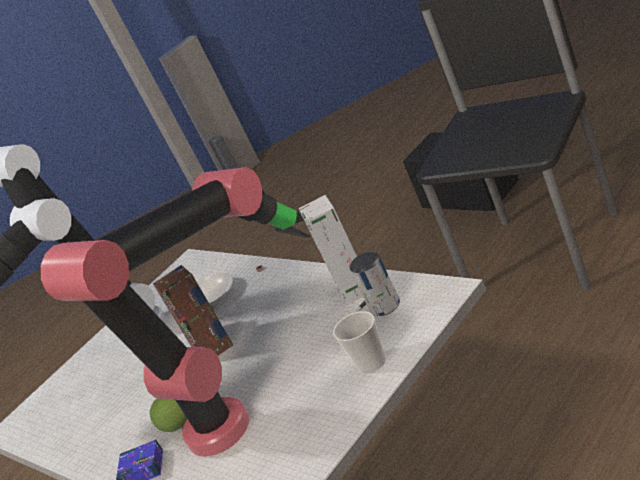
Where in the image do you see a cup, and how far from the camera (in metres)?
(361, 341), 1.774 metres

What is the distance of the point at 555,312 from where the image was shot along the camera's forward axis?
9.327ft

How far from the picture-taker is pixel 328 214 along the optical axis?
1952 mm

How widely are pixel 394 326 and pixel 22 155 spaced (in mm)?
849

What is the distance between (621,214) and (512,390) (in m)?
0.819

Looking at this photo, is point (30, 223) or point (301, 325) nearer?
point (30, 223)

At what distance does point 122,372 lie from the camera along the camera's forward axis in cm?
220.0

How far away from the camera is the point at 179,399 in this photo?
5.789 ft

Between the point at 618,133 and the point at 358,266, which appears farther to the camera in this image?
the point at 618,133

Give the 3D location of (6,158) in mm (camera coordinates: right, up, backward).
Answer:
(-644, 167, -1973)

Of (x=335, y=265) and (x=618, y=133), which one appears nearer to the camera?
(x=335, y=265)

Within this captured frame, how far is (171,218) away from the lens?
1785mm

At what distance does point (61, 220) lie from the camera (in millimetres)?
1967

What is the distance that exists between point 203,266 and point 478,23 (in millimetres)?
1159

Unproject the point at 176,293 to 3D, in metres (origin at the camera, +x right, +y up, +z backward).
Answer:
(-0.300, -0.112, -2.004)

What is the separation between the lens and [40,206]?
192.9 cm

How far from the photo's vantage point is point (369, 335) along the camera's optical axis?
5.833ft

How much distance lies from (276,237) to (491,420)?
1.607 metres
